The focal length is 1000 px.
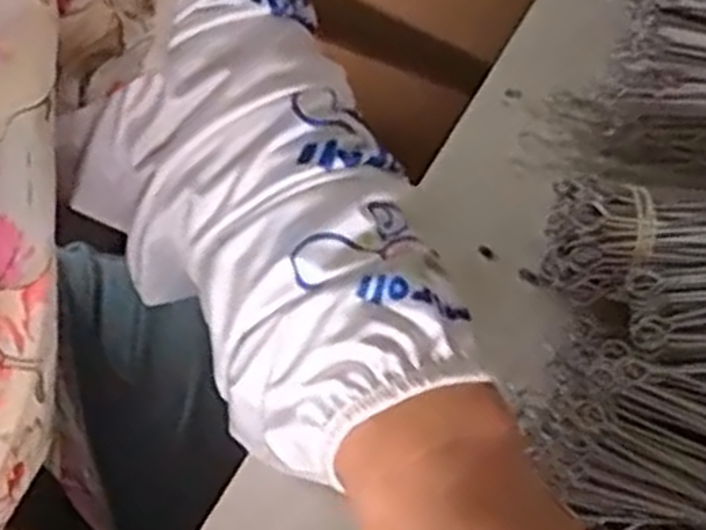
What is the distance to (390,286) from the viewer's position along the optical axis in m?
0.29

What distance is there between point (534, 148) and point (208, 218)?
18.0 cm

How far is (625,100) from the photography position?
0.43 metres

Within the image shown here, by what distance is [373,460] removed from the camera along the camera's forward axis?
0.27 meters

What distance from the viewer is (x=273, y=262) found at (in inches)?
11.53

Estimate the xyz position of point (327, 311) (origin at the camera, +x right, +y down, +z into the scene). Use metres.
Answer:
(-0.008, 0.013, 0.283)

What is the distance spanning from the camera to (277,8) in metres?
0.33

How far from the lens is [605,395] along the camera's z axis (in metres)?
0.34

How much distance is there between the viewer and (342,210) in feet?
0.97

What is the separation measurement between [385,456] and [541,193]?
0.19 metres

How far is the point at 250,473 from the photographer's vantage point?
34.6cm

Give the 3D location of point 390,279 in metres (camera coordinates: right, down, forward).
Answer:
(0.010, 0.004, 0.288)

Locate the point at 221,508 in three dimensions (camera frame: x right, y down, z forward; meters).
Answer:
(-0.046, 0.084, 0.340)

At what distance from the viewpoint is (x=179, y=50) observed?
1.035 ft
